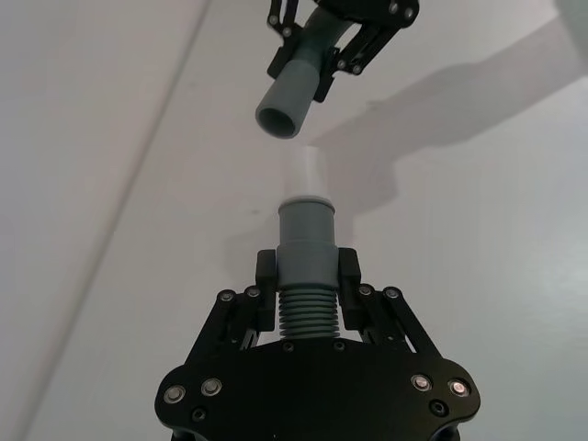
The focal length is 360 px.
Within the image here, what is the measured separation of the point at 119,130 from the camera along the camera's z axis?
1.453 feet

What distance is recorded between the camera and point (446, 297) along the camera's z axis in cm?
26.3

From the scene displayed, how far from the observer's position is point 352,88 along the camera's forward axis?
1.292 feet

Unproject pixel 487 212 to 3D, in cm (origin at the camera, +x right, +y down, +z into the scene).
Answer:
(15.0, -0.7, 27.8)

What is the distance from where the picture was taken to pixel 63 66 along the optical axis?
14.45 inches

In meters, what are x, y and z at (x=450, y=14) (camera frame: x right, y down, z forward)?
(0.183, -0.242, 0.416)

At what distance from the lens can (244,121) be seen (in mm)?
425

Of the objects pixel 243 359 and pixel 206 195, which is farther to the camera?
pixel 206 195

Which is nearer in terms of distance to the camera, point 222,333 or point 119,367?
point 222,333

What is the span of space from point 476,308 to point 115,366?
0.28 m

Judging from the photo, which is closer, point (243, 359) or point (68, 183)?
point (243, 359)

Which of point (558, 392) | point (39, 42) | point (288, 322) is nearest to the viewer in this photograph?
point (288, 322)

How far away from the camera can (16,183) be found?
31.4 cm

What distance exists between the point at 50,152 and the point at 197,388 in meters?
0.34

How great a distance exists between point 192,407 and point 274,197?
0.863 feet

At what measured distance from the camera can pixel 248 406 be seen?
95mm

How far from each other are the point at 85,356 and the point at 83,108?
26.0cm

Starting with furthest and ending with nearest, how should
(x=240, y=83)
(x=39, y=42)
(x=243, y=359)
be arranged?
(x=240, y=83), (x=39, y=42), (x=243, y=359)

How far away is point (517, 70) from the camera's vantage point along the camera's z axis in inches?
13.39

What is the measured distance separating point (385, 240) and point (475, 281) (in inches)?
2.92

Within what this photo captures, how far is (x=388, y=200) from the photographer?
0.32 metres

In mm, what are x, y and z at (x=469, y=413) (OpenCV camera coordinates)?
(45, 50, 93)

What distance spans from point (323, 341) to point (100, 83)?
0.43m
